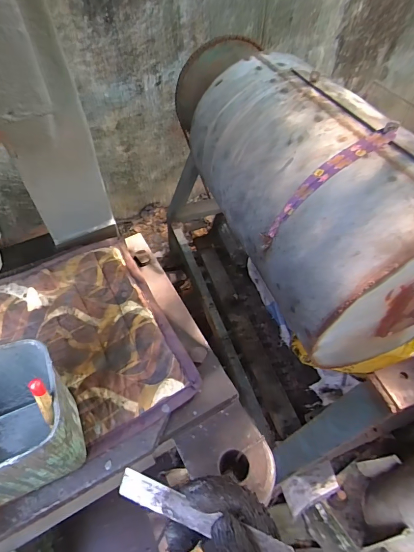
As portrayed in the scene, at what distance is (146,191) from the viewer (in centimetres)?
185.0

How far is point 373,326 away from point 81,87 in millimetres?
1393

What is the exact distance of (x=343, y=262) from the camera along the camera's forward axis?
60.0 cm

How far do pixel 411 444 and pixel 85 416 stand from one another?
2.987ft

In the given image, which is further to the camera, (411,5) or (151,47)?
(411,5)

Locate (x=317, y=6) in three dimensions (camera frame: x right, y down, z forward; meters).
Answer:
(0.527, -1.294, 1.633)

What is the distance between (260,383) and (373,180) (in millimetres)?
834

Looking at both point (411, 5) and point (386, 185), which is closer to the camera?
point (386, 185)

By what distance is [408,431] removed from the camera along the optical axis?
0.949 metres

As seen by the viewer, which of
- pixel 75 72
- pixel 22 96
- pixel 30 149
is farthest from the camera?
pixel 75 72

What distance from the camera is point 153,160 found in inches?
69.87

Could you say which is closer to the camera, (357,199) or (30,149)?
(30,149)

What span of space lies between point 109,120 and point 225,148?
856 millimetres

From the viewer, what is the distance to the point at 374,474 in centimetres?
94.2

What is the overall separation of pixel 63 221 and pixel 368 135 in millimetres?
608

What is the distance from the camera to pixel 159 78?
153.0cm

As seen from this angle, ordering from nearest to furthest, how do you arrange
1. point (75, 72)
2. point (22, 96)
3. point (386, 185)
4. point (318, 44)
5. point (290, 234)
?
point (22, 96), point (386, 185), point (290, 234), point (75, 72), point (318, 44)

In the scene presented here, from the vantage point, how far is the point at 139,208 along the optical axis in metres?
1.889

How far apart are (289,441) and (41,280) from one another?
2.302ft

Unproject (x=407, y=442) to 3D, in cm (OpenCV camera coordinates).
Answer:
(55.1, 45.7, 96.3)

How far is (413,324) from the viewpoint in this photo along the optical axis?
72.3cm

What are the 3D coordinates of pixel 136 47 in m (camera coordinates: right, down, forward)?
(-0.292, -0.944, 1.406)

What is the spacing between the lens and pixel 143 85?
151.6 cm
